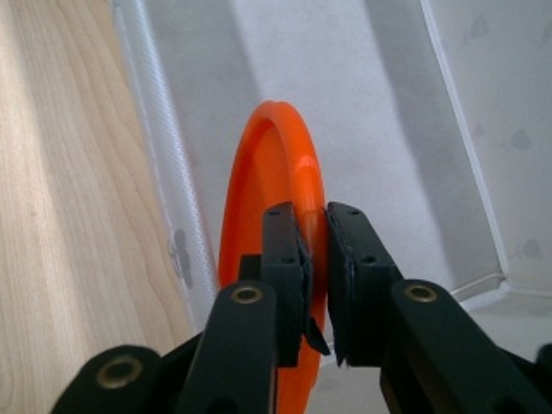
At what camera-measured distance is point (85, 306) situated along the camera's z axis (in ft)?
0.896

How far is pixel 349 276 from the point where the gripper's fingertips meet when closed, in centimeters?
3.5

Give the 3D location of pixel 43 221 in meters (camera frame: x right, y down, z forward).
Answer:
(-0.169, 0.011, 0.273)

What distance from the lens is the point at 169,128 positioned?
0.109 meters

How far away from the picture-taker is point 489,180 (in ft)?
1.110

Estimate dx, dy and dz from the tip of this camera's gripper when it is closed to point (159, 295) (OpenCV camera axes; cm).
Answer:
(-9.8, 6.1, 17.2)

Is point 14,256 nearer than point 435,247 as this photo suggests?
Yes

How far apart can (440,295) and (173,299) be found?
0.247 metres

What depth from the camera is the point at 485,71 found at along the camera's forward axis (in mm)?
317

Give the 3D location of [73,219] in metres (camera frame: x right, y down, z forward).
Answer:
(-0.150, 0.010, 0.278)

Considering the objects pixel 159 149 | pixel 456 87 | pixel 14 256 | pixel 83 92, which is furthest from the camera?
pixel 456 87

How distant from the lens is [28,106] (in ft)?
0.919

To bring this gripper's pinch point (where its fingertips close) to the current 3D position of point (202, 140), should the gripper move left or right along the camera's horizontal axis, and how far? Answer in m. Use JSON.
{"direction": "left", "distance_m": 0.068}

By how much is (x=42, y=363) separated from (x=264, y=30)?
0.311 m

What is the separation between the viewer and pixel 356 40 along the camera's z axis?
0.338m

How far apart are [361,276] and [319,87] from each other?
277mm

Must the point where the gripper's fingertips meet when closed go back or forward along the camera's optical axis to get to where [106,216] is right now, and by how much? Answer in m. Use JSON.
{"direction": "forward", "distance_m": 0.171}

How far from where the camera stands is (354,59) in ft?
1.101

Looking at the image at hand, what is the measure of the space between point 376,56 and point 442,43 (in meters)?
0.068

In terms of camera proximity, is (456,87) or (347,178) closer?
(347,178)

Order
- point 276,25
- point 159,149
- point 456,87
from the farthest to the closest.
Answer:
point 456,87 → point 276,25 → point 159,149

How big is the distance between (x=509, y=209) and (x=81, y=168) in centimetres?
35.5

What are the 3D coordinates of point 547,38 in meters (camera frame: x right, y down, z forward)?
(0.193, -0.120, 0.263)

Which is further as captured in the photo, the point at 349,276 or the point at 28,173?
the point at 28,173

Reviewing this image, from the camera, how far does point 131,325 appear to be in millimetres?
278

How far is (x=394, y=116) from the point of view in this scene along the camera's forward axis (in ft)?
1.103

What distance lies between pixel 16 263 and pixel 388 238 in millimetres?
288
